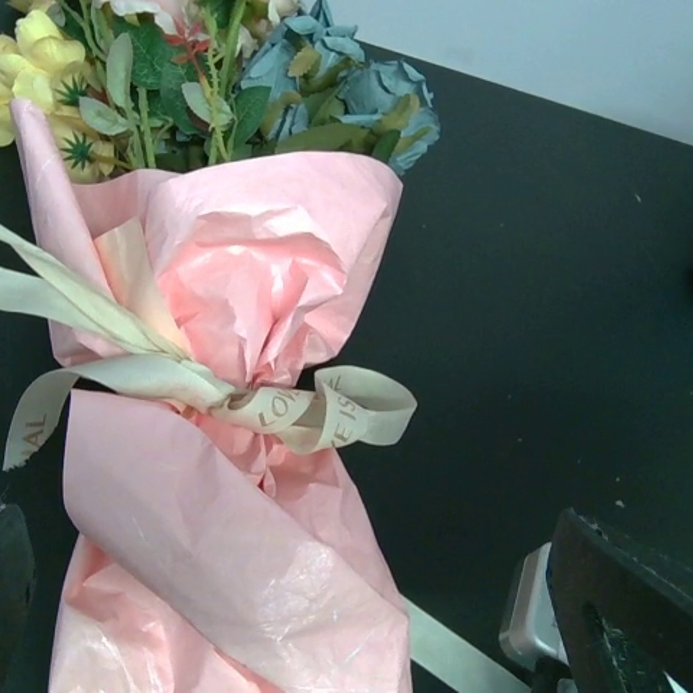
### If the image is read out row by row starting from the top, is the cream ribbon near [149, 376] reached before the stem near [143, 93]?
no

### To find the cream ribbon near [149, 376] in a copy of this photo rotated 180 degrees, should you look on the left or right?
right

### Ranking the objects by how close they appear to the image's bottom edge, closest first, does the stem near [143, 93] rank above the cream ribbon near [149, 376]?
no

